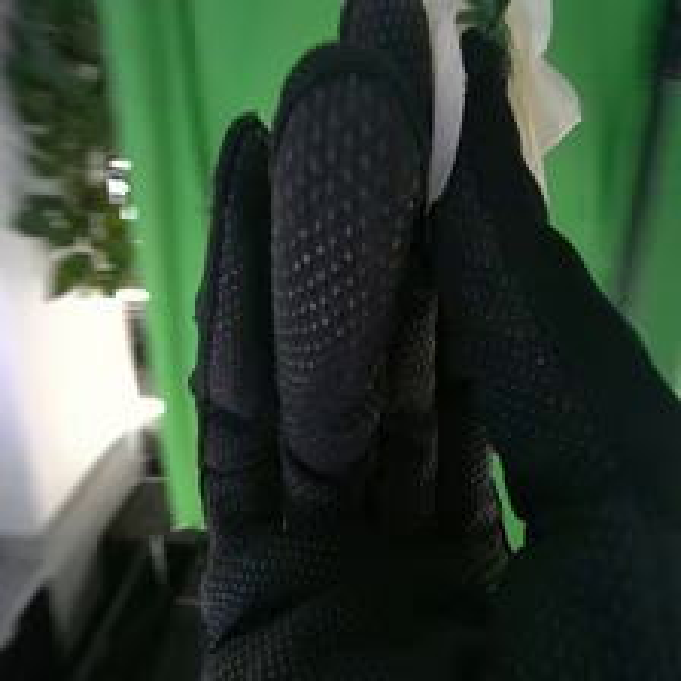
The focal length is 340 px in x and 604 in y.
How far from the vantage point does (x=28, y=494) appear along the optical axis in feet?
7.721

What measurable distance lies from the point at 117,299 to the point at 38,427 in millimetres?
820

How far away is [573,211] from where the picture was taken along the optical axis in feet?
3.574

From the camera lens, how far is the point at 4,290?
2.179 meters

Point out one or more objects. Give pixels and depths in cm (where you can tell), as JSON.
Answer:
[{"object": "cream-white flower", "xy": [542, 110]}, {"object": "leaves", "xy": [53, 144], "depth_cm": 224.7}]

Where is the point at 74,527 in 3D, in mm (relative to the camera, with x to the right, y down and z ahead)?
(-2075, 820, 2620)

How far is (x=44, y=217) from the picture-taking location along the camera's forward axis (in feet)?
7.713

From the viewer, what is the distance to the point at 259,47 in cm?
109.4

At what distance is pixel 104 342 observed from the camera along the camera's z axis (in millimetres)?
2910

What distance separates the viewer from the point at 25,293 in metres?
2.298

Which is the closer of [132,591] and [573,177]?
[573,177]

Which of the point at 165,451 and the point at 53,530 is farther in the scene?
the point at 53,530

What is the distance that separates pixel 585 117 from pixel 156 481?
3.573m

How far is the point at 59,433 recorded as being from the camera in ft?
8.325

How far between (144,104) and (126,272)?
1.873 meters

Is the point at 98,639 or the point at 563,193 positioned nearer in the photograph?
the point at 563,193

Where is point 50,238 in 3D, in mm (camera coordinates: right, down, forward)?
(-2048, -391, 2372)

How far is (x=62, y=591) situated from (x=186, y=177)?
2.472 m
